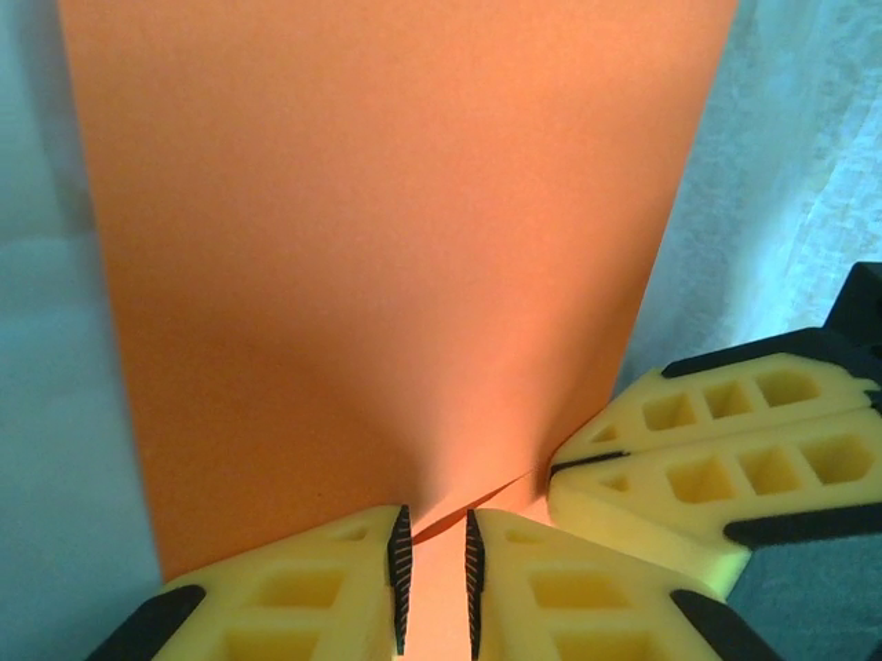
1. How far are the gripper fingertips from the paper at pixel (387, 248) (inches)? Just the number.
2.0
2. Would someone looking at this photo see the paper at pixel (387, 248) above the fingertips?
yes
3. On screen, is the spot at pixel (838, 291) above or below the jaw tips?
above
